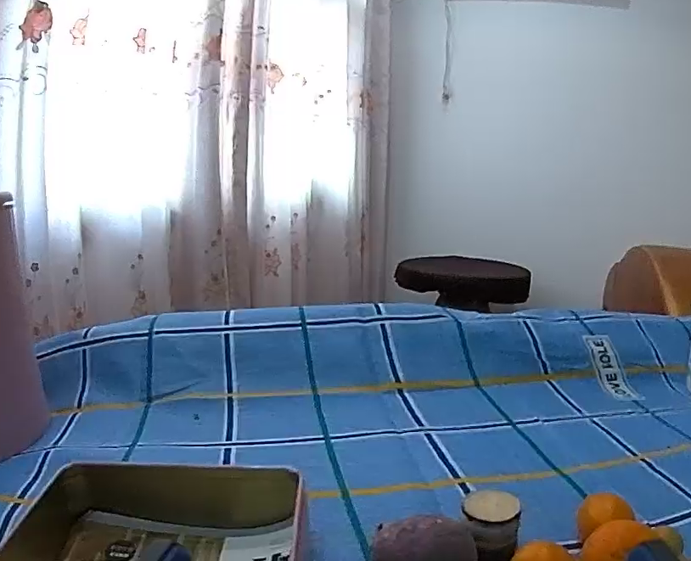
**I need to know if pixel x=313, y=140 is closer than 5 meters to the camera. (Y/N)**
Y

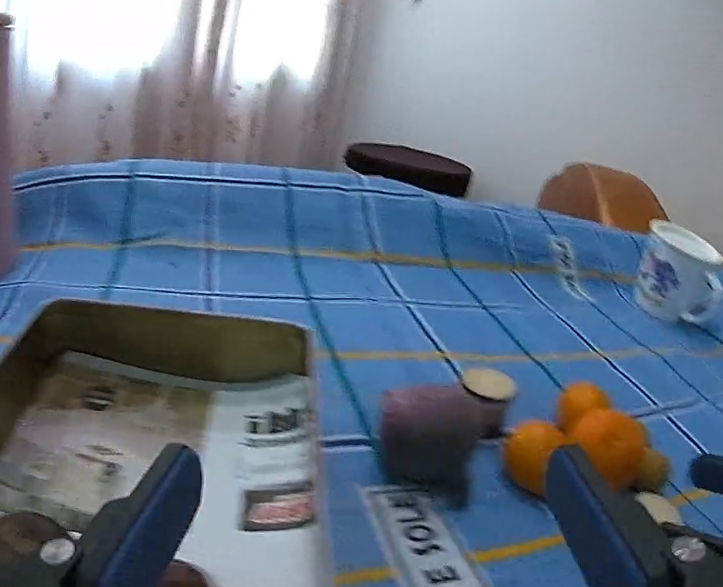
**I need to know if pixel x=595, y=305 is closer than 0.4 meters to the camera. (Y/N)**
N

